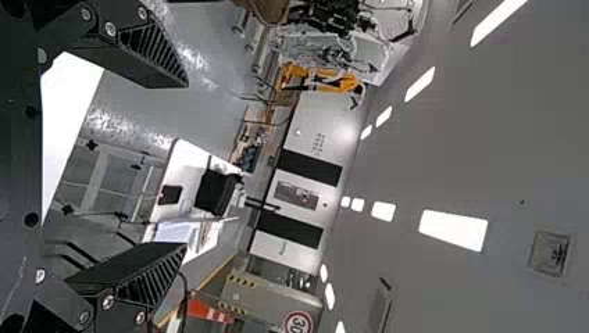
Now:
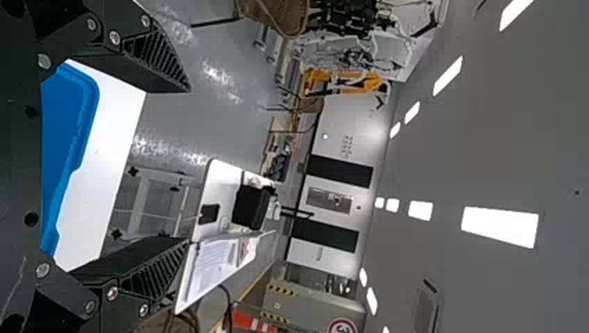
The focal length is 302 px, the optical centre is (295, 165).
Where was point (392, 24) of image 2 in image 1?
[372, 26]
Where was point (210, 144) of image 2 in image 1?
[178, 127]
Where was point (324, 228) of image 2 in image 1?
[289, 222]
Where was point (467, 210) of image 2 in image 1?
[426, 213]
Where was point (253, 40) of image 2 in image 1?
[233, 25]
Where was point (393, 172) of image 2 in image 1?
[361, 173]
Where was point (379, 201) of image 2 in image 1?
[346, 200]
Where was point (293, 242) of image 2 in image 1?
[258, 234]
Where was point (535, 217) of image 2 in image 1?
[485, 223]
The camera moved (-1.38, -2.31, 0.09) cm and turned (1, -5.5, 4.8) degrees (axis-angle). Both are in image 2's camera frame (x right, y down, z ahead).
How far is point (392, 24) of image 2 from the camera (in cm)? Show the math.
Same point in image 1: (372, 26)
Lens distortion: small
Without the rotation = (372, 26) rotated by (-1, 5.5, -4.8) degrees = (391, 21)
Parallax in y = 21 - 24 = -3 px, too small to triangulate
Estimated depth ≈ 270.6 cm
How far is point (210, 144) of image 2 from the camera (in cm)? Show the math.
Same point in image 1: (178, 127)
Lens distortion: small
Without the rotation = (178, 127) rotated by (-1, 5.5, -4.8) degrees = (208, 142)
Parallax in x = 208 - 210 = -2 px, too small to triangulate
Estimated depth ≈ 273.1 cm
